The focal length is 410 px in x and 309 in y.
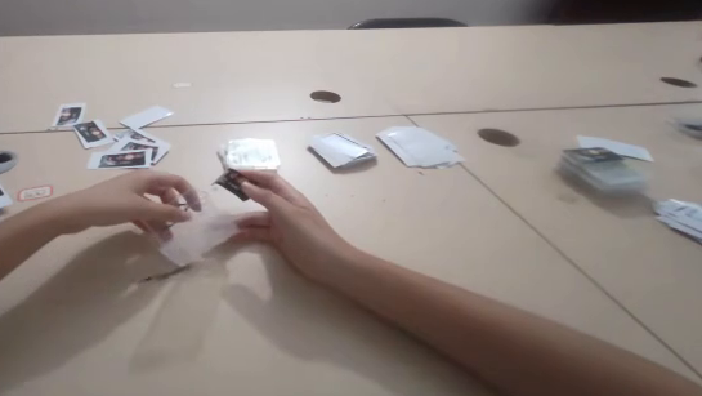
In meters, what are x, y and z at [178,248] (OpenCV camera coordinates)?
(-0.162, 0.068, 0.396)

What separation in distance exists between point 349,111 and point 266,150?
201 millimetres

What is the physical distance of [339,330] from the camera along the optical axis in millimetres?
390

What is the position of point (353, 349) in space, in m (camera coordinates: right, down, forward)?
(-0.006, 0.146, 0.381)

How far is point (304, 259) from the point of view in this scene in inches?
15.53

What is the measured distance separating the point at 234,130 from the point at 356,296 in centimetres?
32.1

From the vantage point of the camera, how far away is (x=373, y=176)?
22.45 inches

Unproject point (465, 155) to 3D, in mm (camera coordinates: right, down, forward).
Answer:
(151, -81, 642)

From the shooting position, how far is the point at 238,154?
0.529 metres

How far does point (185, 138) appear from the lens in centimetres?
55.1

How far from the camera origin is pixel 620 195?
25.19 inches

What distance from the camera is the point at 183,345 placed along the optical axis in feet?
1.149

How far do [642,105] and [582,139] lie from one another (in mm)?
240

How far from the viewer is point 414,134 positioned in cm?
66.0

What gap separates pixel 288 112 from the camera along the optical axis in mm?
639
